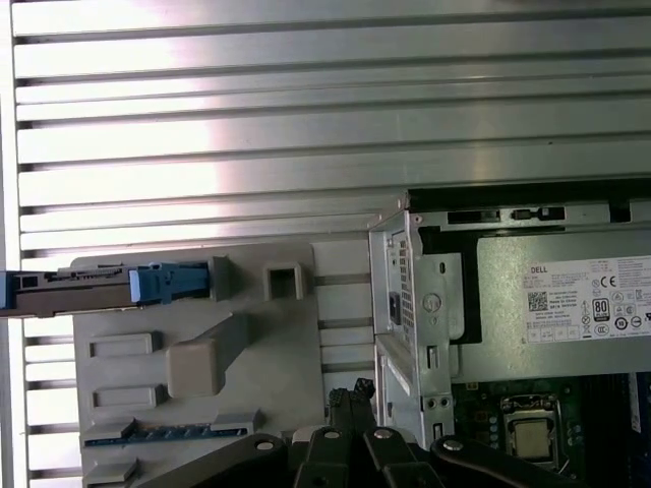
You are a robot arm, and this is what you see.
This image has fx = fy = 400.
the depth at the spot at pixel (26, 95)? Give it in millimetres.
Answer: 369 millimetres from the camera.
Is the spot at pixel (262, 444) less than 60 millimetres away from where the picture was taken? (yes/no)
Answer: No.
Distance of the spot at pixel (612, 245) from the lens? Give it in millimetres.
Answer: It's 212 millimetres away.
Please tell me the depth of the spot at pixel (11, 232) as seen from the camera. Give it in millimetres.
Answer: Estimated at 364 millimetres.
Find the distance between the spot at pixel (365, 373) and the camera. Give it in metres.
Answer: It's about 0.36 metres away.
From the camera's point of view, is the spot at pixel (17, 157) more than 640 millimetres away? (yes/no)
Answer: No.
